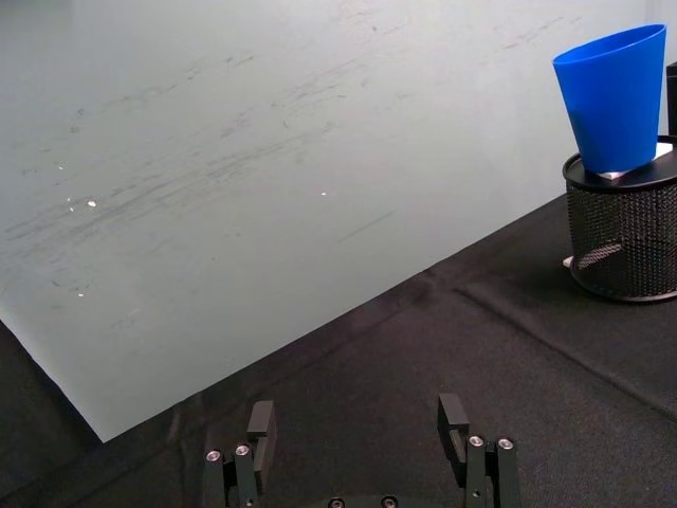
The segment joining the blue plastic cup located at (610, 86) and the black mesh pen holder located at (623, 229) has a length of 98 mm.
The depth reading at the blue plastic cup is 256 mm.
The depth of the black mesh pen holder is 288 mm.
